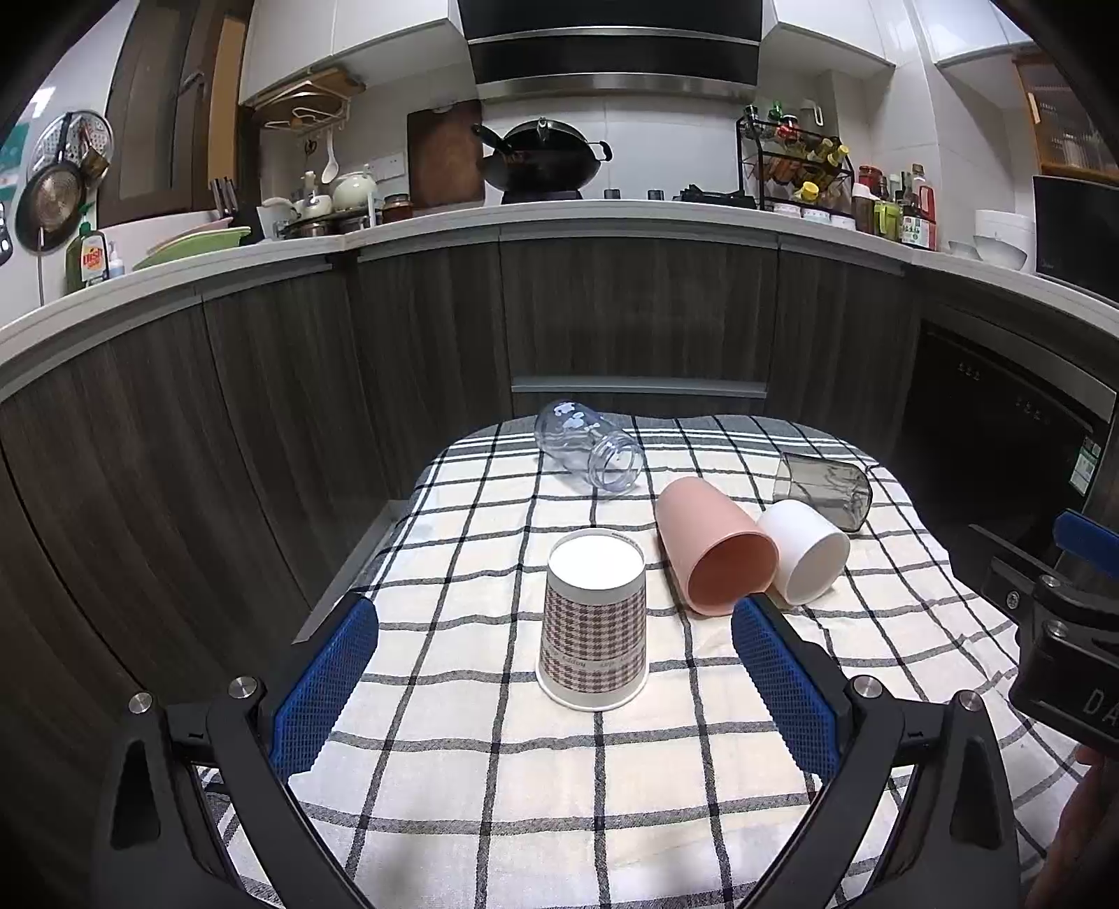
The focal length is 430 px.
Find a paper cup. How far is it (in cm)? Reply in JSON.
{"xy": [593, 629], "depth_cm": 20.2}
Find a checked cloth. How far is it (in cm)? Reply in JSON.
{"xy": [489, 769], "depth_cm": 19.1}
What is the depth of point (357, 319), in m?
0.891
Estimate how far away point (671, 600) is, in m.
0.301
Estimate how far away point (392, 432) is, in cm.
103.3
